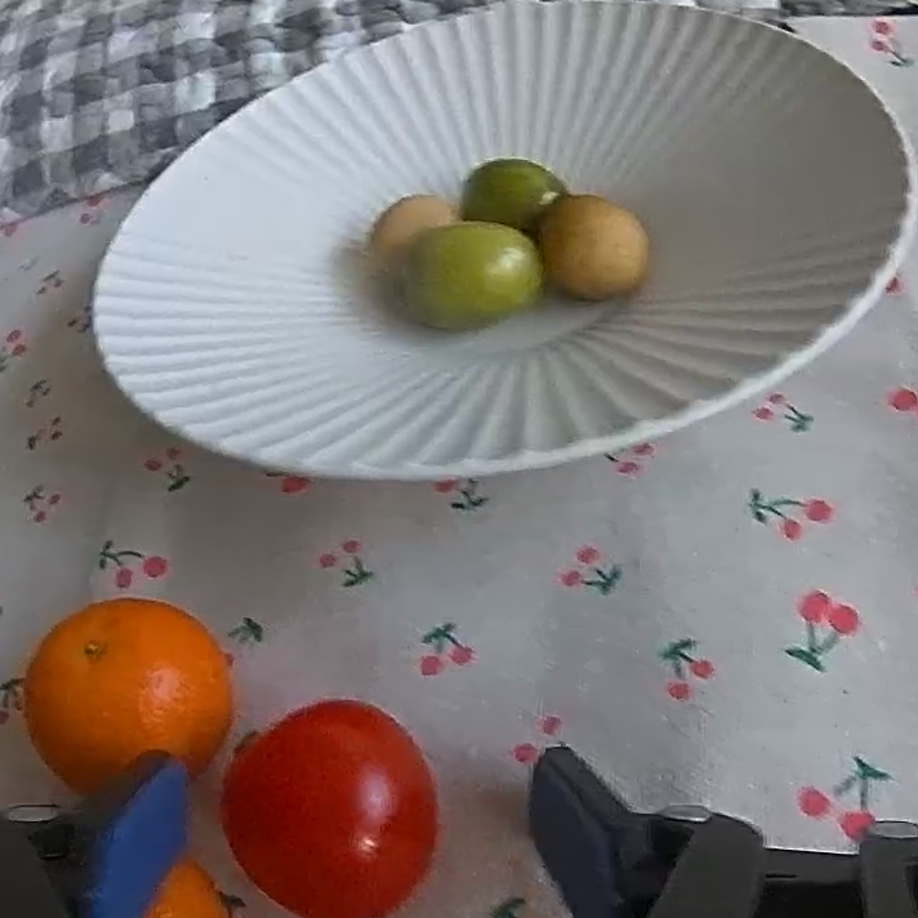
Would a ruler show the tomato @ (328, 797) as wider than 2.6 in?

no

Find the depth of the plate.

9.8 in

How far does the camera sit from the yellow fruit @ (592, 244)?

8.9 in

